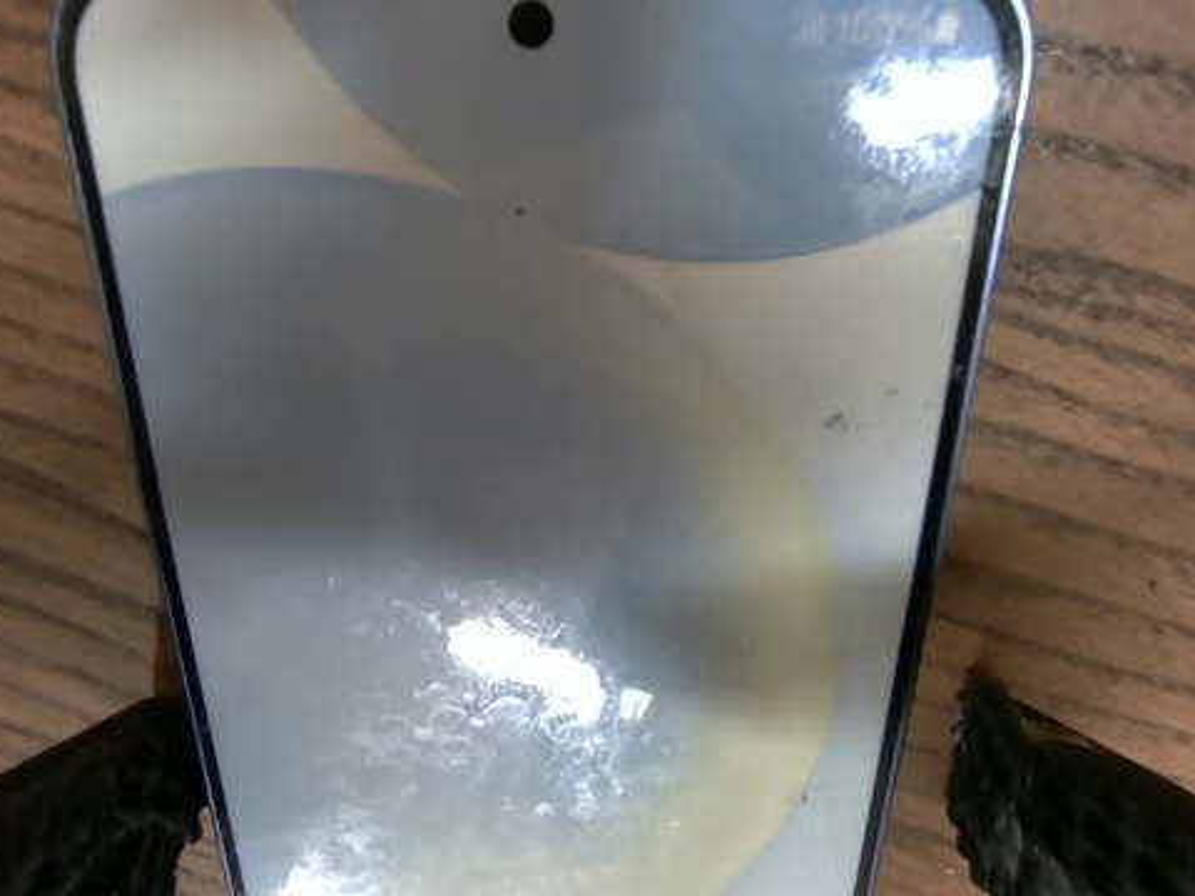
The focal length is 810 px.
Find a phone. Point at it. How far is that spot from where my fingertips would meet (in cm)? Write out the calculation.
Where the fingertips would meet: pixel (574, 735), depth: about 9.5 cm
Phone: pixel (543, 252), depth: about 7.2 cm
Ahead = object depth - fingertip depth = 7.2 - 9.5 = -2.3 cm
Right of the fingertips: about -0.2 cm
Down from the fingertips: about -5.1 cm
Distance = sqrt(ahead^2 + right^2 + down^2) = sqrt((-2.3)^2 + (-0.2)^2 + (-5.1)^2) = 5.6 cm
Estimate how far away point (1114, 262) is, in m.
0.074
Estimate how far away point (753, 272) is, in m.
0.072
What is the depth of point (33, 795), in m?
0.069
